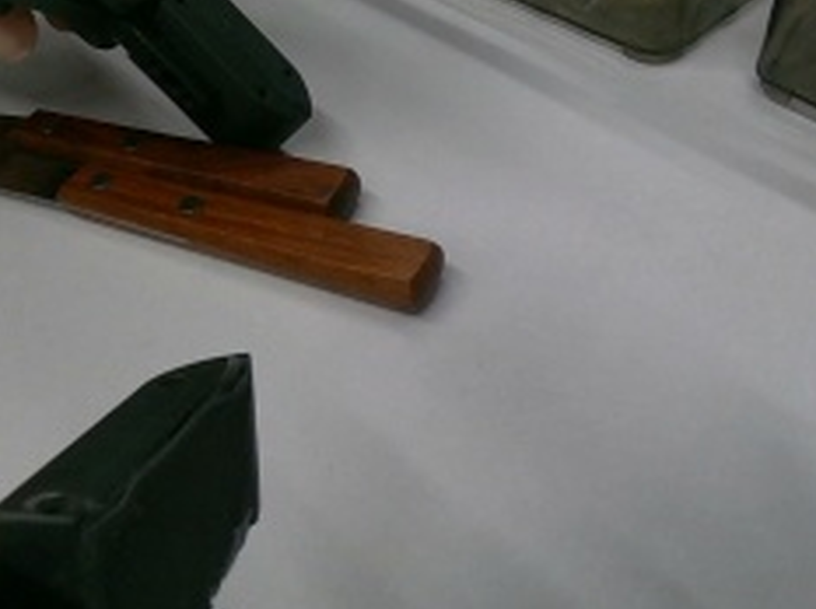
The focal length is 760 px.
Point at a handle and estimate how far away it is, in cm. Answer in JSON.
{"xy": [376, 264], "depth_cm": 16.3}
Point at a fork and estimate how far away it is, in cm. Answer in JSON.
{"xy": [243, 204], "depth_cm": 17.8}
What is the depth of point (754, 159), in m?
0.19
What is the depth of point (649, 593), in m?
0.13
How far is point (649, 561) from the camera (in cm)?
13.1
